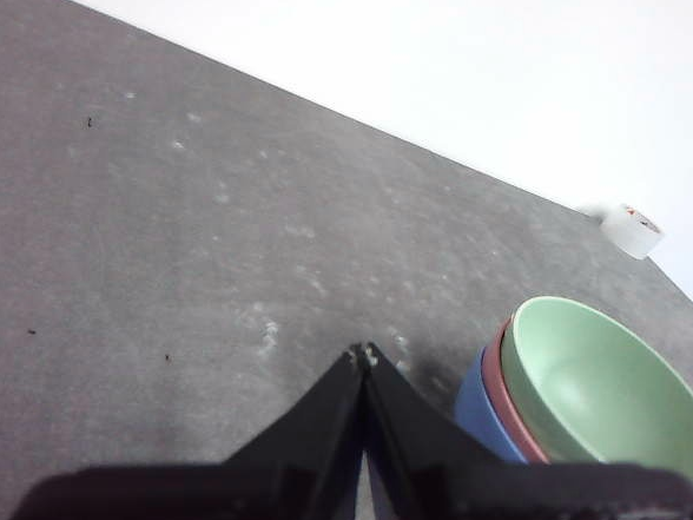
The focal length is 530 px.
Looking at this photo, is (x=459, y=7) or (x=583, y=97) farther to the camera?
(x=583, y=97)

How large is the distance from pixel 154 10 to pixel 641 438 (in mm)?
723

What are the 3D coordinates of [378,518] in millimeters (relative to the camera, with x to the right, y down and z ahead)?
(7, 52, 108)

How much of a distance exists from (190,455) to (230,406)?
42 millimetres

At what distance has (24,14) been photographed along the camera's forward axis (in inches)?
22.90

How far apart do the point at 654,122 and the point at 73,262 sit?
1.05 metres

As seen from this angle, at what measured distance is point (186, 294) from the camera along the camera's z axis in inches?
15.10

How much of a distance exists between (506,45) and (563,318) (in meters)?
0.60

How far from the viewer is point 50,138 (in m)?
0.44

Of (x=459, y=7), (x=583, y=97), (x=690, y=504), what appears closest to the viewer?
(x=690, y=504)

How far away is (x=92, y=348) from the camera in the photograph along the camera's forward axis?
12.31 inches

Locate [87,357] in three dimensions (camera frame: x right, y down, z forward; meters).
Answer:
(-0.145, 0.055, 0.307)

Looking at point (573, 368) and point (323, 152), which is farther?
point (323, 152)

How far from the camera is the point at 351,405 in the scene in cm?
10.5

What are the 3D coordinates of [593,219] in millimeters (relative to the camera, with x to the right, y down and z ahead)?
(537, -87, 1152)

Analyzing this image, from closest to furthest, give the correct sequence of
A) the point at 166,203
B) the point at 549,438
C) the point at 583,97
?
the point at 549,438, the point at 166,203, the point at 583,97

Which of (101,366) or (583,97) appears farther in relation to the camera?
(583,97)

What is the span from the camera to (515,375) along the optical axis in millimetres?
317

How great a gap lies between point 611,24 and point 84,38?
778 mm

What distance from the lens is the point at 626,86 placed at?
94.9 centimetres

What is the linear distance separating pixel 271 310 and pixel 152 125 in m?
0.25

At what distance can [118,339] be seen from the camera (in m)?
0.33

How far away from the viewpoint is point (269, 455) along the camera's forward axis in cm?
8.1
